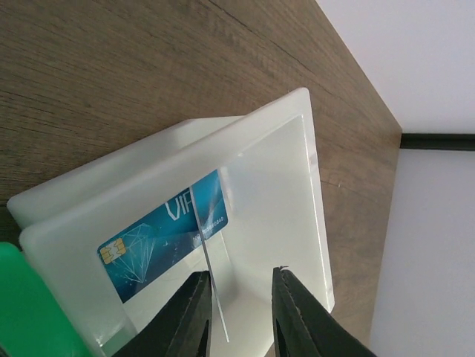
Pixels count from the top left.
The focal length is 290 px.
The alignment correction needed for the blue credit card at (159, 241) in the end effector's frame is 1.7 inches left and 0.8 inches down.
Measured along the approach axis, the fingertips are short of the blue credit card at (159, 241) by 2.1 inches.
